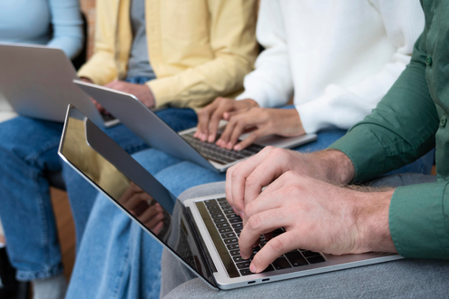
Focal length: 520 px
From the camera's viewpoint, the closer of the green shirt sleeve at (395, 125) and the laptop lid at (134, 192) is the laptop lid.
